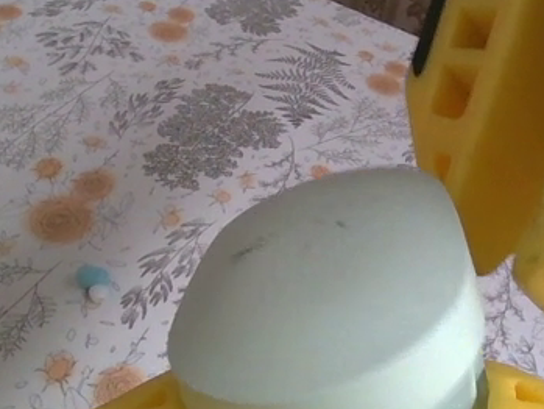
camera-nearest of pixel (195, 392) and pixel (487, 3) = Pixel (195, 392)
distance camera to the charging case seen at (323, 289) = 3.0 in
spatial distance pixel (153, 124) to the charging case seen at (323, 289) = 19.2 in
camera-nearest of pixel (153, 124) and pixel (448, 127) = Pixel (448, 127)
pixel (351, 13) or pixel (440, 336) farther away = Pixel (351, 13)
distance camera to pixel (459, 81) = 4.3 in
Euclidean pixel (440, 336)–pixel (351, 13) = 29.0 in
